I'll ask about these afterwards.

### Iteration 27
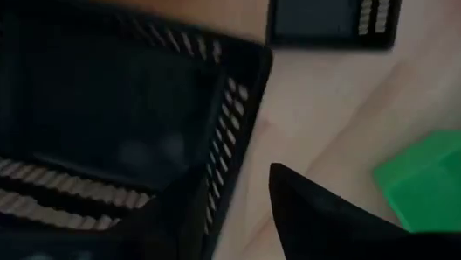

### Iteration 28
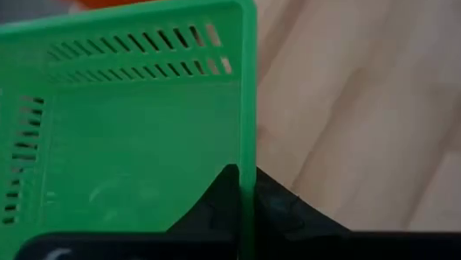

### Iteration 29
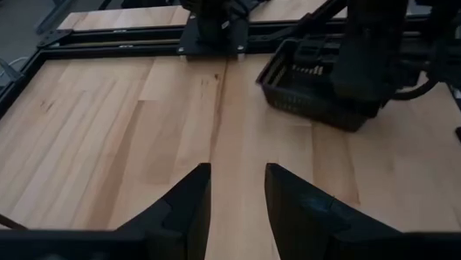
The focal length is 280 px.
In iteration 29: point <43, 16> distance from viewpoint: 247.9 cm
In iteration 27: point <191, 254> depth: 7.3 cm
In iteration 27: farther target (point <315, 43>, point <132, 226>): point <315, 43>
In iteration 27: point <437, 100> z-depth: 32.1 cm
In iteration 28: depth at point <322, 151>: 39.3 cm
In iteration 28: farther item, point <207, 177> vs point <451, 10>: point <451, 10>
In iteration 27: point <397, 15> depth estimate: 24.7 cm
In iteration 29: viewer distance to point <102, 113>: 46.1 cm
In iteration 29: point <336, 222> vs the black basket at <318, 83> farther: the black basket at <318, 83>
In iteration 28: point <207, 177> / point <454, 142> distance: 35.6 cm
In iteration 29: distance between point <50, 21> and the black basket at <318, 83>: 281.5 cm
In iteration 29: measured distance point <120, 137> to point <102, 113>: 7.0 cm
